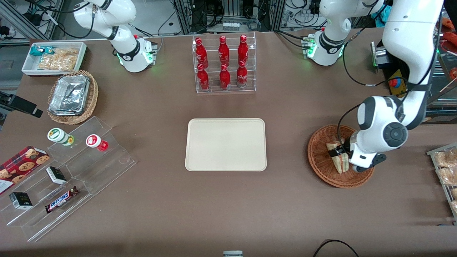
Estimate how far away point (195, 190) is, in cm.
104.6
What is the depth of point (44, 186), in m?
1.078
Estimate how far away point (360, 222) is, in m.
0.964
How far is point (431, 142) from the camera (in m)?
1.079
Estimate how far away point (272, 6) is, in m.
2.263
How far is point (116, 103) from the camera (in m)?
1.238
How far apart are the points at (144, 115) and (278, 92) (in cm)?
70.1
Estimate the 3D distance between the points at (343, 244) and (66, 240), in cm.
114.0
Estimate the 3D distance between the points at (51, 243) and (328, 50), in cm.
153.5
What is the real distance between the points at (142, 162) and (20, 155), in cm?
44.5
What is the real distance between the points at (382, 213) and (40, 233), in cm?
144.0
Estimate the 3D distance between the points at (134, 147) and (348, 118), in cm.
104.9
